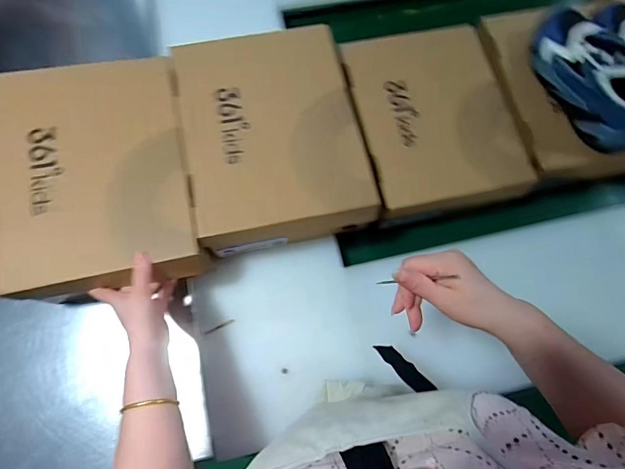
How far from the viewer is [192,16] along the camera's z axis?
29.64 inches

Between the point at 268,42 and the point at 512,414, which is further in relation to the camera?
the point at 268,42

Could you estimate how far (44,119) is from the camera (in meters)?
0.529

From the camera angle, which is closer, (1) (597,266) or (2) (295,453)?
(2) (295,453)

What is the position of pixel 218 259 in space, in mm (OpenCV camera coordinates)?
(-149, 40, 612)

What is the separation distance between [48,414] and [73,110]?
42.8cm

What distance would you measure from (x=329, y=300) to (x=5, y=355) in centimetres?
48.4

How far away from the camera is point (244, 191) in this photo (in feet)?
1.776

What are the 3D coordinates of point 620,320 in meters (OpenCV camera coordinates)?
(0.617, 0.172, 0.774)

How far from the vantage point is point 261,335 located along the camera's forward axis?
59.6 centimetres

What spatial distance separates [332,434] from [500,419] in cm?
12.5

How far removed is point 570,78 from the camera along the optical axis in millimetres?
626

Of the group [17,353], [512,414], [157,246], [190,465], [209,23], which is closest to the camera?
[512,414]

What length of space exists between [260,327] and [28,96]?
0.458 m

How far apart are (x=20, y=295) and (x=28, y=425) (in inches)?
7.79

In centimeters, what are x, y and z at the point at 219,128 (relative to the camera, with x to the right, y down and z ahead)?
(-13.2, -15.0, 54.7)

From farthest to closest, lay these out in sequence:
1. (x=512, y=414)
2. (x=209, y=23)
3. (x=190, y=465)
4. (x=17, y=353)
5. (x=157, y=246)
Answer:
1. (x=209, y=23)
2. (x=17, y=353)
3. (x=157, y=246)
4. (x=190, y=465)
5. (x=512, y=414)

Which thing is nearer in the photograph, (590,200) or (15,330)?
(15,330)

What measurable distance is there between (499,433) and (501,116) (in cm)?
52.6

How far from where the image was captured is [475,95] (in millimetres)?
646

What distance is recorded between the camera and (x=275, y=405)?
56.5cm

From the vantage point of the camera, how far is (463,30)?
0.677 m

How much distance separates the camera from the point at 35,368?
0.559m
